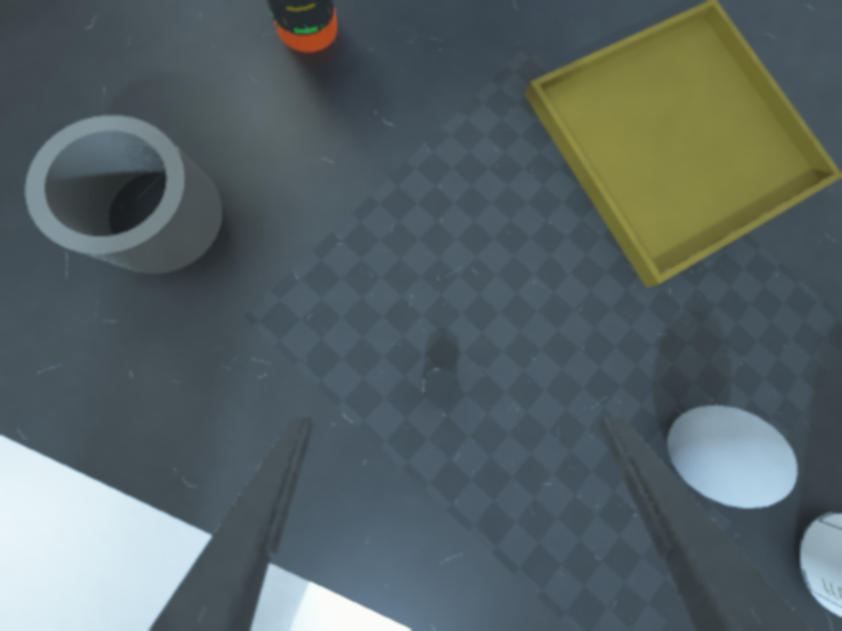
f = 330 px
[INFO] the tray at 680,140 lateral position vs fingertips: right by 23 cm
[INFO] depth at the tray at 680,140: 30 cm
[INFO] lateral correction for the ball at 732,455: right
[INFO] TCP lateral offset to the roll of tape at 94,179: left by 26 cm
[INFO] the surface at 420,285 horizontal side vs hand: left
[INFO] axial distance tip to the roll of tape at 94,179: 19 cm
